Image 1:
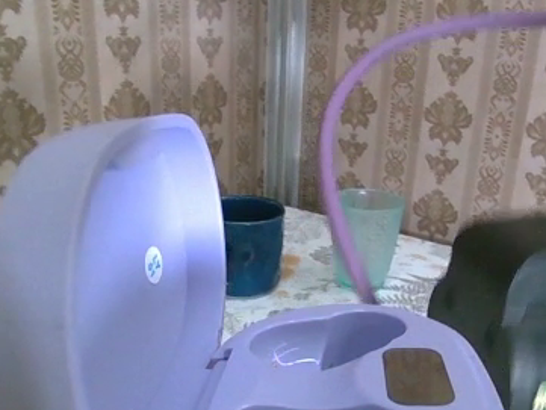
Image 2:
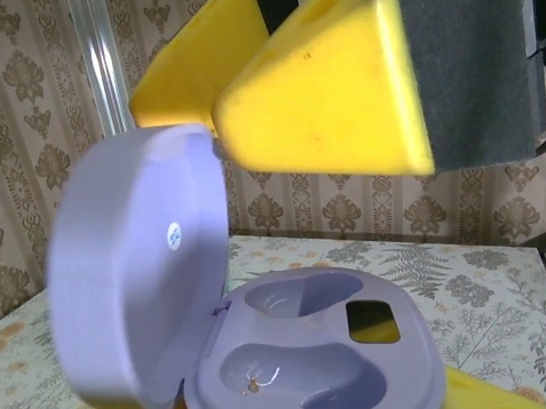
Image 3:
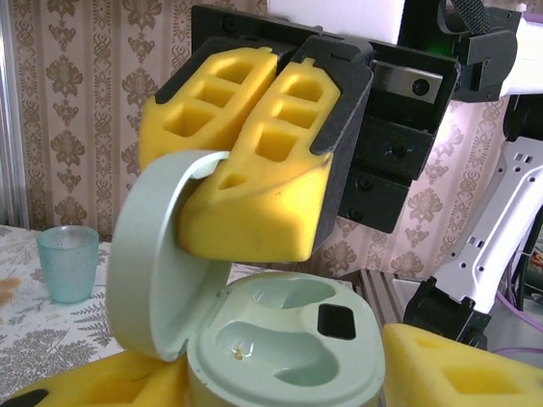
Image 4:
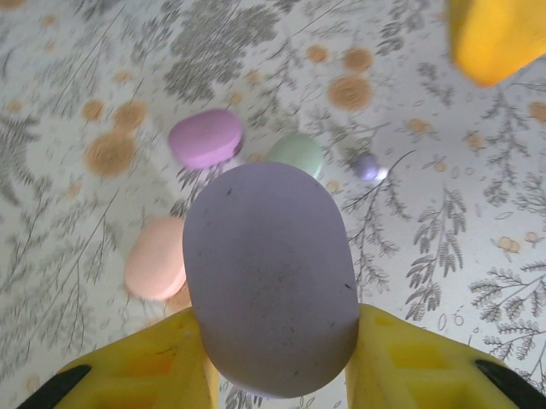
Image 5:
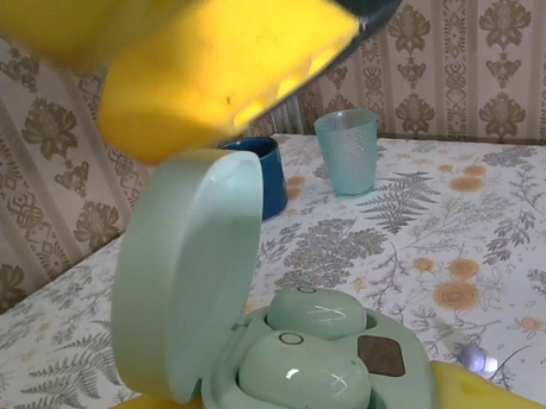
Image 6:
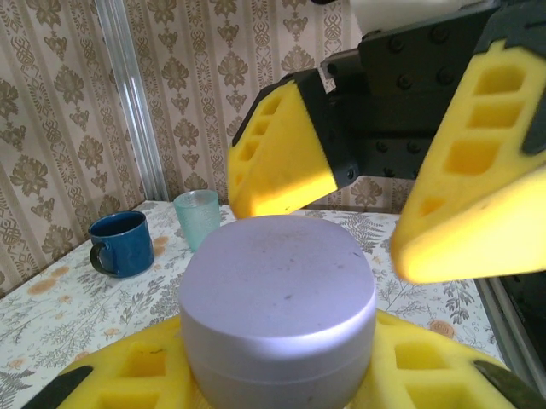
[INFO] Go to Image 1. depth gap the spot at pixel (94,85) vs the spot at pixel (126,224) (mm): 585
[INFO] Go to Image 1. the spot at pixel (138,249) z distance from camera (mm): 81
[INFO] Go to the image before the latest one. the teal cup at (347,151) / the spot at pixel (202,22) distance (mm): 474
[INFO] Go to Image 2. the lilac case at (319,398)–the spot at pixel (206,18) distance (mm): 127
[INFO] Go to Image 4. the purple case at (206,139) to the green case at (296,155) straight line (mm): 72
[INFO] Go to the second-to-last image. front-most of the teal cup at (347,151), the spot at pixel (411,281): spot at pixel (411,281)
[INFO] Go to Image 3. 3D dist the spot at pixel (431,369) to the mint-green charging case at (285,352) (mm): 27
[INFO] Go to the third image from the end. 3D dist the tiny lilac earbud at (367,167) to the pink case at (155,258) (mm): 169
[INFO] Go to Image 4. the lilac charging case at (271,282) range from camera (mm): 76
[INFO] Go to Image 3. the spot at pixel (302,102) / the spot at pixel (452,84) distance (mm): 62
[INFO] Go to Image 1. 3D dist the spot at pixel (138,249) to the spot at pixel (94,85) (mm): 621
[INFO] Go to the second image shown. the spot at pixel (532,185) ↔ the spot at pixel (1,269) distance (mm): 778
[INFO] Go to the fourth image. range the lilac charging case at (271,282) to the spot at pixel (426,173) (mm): 230
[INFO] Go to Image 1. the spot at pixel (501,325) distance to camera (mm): 161
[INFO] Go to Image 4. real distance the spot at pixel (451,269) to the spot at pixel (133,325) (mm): 231
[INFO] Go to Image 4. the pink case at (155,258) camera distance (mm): 225
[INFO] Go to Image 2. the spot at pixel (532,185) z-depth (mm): 641
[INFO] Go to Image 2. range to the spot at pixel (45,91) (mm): 717
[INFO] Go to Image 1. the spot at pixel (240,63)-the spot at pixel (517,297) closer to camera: spot at pixel (517,297)
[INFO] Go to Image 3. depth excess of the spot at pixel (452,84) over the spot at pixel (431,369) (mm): 64
